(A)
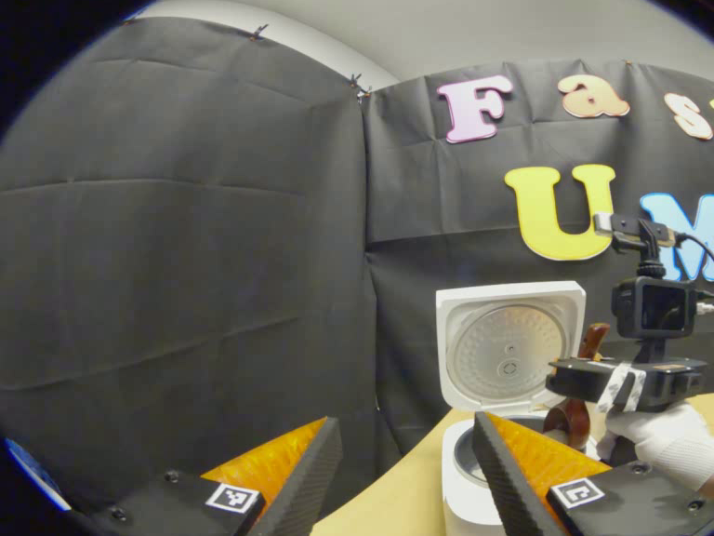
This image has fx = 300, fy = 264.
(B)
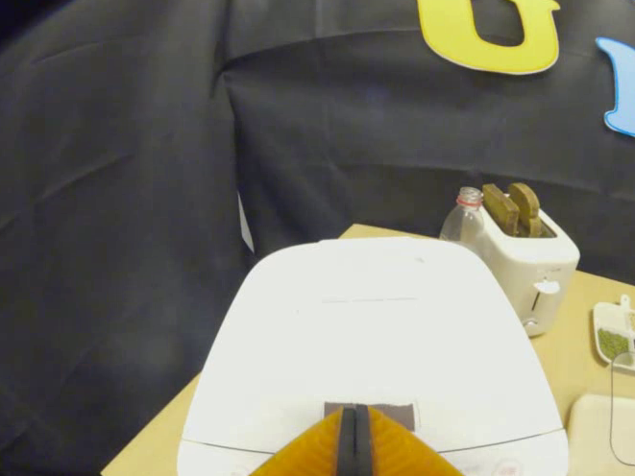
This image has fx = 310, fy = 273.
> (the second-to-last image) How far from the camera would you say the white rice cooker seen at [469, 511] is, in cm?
The white rice cooker seen at [469, 511] lies at roughly 21.9 centimetres from the camera.
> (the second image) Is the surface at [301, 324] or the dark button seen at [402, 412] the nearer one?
The surface at [301, 324] and the dark button seen at [402, 412] differ in depth, and the closer of them is the dark button seen at [402, 412].
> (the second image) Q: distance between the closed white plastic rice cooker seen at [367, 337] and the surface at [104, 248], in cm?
Straight-line distance, the closed white plastic rice cooker seen at [367, 337] to the surface at [104, 248]: 71.2 centimetres.
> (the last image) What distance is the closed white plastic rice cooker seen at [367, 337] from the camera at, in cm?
The closed white plastic rice cooker seen at [367, 337] lies at roughly 20.8 centimetres from the camera.
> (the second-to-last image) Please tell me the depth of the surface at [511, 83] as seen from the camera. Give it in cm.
Along the camera's viewing axis, the surface at [511, 83] is 84.2 centimetres out.
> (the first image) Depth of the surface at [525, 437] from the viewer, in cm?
The depth at the surface at [525, 437] is 9.5 centimetres.
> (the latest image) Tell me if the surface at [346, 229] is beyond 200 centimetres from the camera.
no
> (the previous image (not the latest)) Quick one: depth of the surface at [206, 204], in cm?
Along the camera's viewing axis, the surface at [206, 204] is 68.6 centimetres out.
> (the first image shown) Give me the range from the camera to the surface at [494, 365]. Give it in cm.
Looking through the camera, the surface at [494, 365] is about 48.4 centimetres away.
